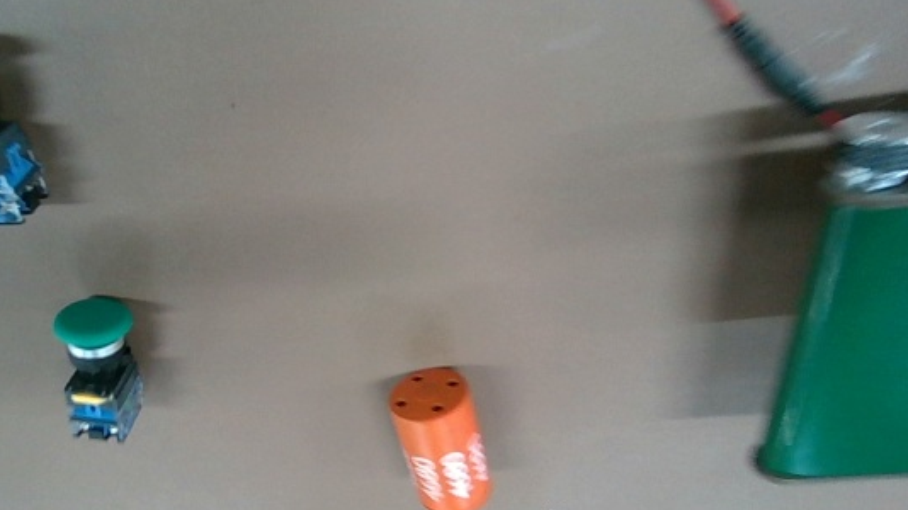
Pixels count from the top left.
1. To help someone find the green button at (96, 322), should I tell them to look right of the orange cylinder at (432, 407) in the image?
no
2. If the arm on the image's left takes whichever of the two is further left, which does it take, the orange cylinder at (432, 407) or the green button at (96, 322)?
the green button
